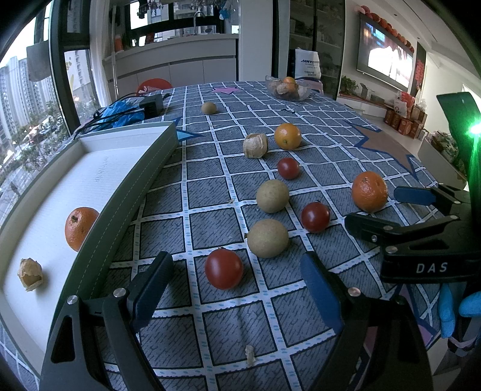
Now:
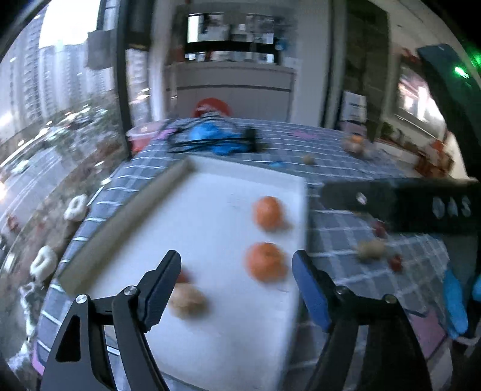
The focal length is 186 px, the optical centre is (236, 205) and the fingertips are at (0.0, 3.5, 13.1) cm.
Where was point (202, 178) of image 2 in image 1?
[89, 157]
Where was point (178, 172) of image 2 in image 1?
[70, 157]
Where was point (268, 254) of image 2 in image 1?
[73, 221]
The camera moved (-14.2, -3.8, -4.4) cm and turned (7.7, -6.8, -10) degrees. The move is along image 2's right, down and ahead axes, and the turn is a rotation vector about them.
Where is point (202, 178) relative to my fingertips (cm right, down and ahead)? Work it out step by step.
Match in image 1: (89, 157)
Lens distortion: too large to triangulate
Estimated depth ≈ 30.7 cm
Right of the camera = (x − centre x) × depth ÷ focal length = (202 − 236) × 30.7 ÷ 186 = -5.6 cm
Down from the camera = (y − centre y) × depth ÷ focal length = (178 − 205) × 30.7 ÷ 186 = -4.5 cm
Offset = (right, down, depth) − fingertips = (-5.6, -4.5, 30.7) − (0.0, 3.5, 13.1) = (-5.6, -8.0, 17.6) cm
Between the fingers? no
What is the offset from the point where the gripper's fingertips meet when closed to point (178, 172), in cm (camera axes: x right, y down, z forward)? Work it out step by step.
Match in image 1: (70, 157)
Lens distortion: too large to triangulate
Estimated depth ≈ 30.0 cm
Right of the camera ≈ -9.8 cm
Down from the camera ≈ -5.6 cm
Offset = (right, down, depth) − fingertips = (-9.8, -5.6, 30.0) − (0.0, 3.5, 13.1) = (-9.8, -9.1, 16.9) cm
Between the fingers? no
